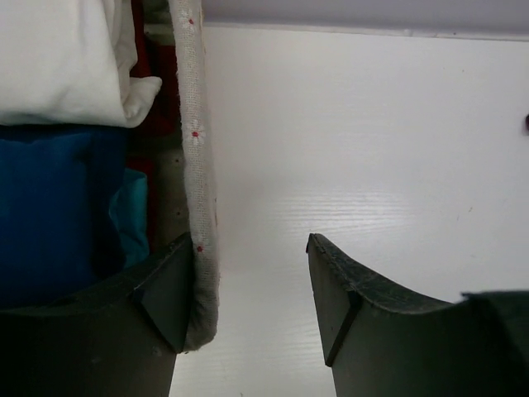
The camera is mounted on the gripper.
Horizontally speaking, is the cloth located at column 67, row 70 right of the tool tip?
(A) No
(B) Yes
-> (A)
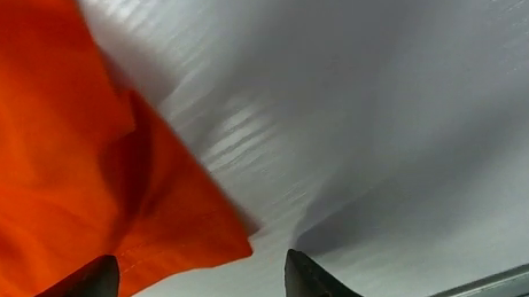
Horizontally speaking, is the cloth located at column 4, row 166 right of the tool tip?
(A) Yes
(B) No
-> (B)
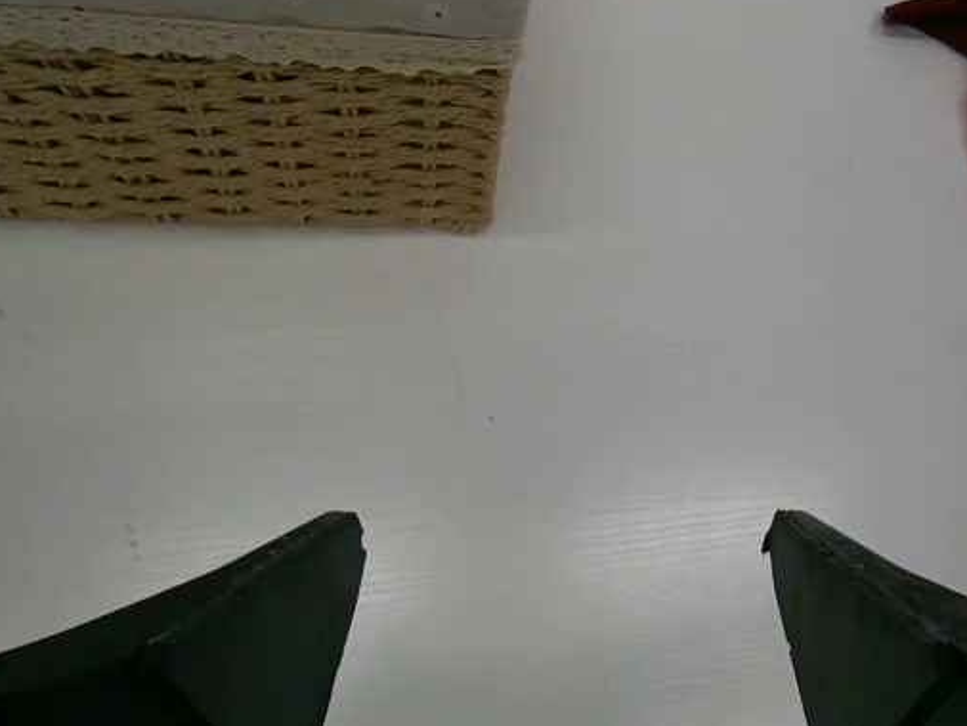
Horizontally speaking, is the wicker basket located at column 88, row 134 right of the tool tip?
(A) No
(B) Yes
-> (A)
